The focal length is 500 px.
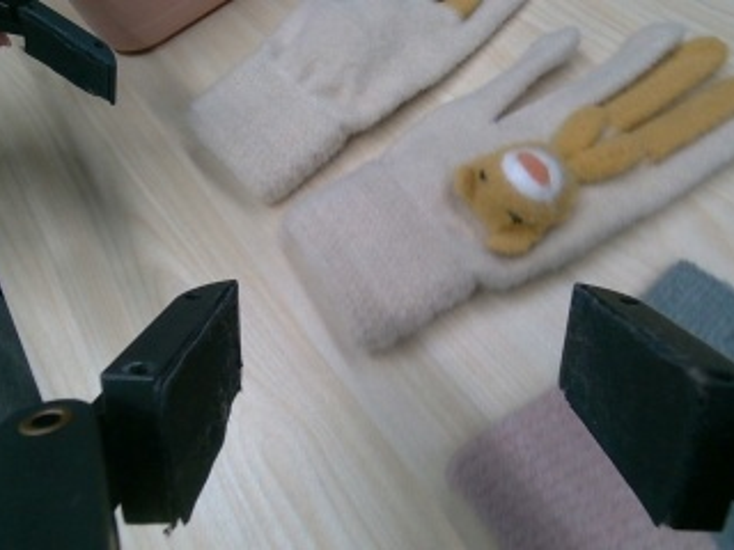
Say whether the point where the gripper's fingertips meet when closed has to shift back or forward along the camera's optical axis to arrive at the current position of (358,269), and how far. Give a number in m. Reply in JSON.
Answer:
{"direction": "forward", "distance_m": 0.080}

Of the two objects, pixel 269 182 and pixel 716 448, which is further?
pixel 269 182

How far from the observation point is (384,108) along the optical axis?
234 mm

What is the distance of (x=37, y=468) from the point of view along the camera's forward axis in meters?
0.053

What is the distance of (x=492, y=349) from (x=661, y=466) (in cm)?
11.3

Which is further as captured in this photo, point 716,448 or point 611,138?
point 611,138

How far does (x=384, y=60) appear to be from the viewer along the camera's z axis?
0.239m

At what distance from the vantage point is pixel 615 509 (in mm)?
142

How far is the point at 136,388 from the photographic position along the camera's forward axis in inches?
2.44

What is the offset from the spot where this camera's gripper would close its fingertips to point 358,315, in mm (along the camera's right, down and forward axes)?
(-9, 9, 76)

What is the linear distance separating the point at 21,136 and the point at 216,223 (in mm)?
158

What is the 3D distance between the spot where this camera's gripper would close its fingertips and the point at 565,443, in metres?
0.079

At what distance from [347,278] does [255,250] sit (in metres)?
0.053

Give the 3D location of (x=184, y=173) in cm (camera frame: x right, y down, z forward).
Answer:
(-9.3, -5.2, 25.2)

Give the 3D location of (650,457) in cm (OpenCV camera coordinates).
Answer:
(4.2, 2.7, 7.4)

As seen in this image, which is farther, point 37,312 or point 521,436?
point 37,312

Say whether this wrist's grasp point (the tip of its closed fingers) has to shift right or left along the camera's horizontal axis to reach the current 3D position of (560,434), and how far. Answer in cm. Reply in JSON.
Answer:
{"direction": "right", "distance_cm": 5.3}

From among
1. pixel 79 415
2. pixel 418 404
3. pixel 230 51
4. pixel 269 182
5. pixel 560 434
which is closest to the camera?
pixel 79 415

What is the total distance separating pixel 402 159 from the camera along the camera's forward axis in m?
0.217

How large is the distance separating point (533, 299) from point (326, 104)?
5.04 inches

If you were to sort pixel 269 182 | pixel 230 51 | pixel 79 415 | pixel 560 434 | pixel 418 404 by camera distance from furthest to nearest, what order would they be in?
1. pixel 230 51
2. pixel 269 182
3. pixel 418 404
4. pixel 560 434
5. pixel 79 415

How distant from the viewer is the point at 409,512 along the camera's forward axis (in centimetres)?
16.5

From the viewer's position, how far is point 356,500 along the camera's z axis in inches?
6.66

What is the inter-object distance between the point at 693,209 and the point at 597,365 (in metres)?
0.144

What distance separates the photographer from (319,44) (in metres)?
0.242

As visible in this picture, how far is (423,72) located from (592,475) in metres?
0.190

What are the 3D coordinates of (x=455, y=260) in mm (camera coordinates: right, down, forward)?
(33, -6, 189)
